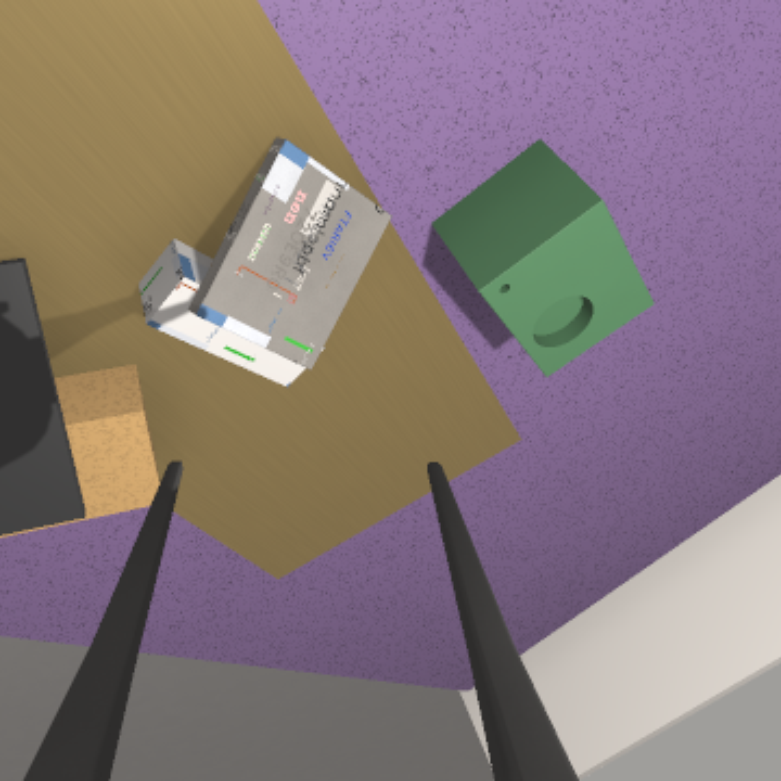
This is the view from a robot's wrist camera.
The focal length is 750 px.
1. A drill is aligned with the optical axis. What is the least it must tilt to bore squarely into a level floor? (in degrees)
Around 50°.
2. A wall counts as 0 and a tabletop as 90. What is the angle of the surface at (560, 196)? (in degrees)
Around 0°.
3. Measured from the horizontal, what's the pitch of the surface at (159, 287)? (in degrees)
Around 89°.
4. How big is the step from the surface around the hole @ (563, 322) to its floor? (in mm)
Around 11 mm.
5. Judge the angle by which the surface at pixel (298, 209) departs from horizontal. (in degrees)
Around 25°.
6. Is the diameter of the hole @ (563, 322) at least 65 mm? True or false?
False.
